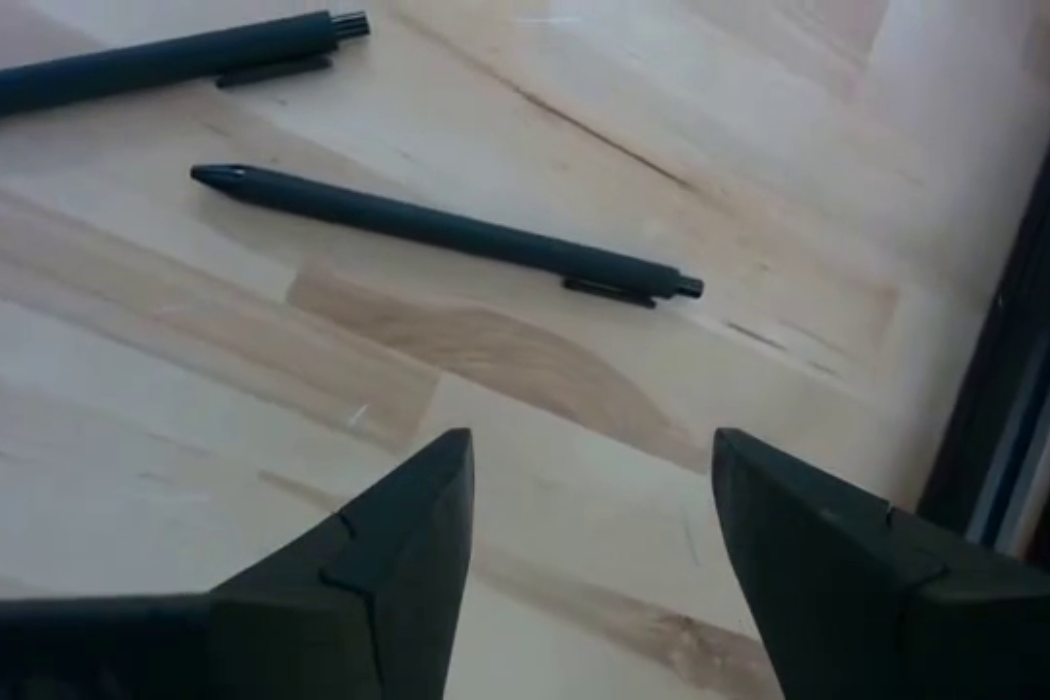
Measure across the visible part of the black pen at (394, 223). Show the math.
Actual size ~ 14.7 cm
Edges: (190, 175), (699, 296)
Size in the image = sqrt((699 - 190)**2 + (296 - 175)**2) = 523 px
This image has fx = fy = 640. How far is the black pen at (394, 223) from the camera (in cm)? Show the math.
Distance = focal length * actual size / size in the image = 640 * 14.7 / 523 = 18.0 cm
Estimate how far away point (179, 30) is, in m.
0.163
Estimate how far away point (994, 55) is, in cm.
22.6
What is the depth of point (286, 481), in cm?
17.4
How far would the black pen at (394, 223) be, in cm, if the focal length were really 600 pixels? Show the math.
Distance = focal length * actual size / size in the image = 600 * 14.7 / 523 = 16.9 cm
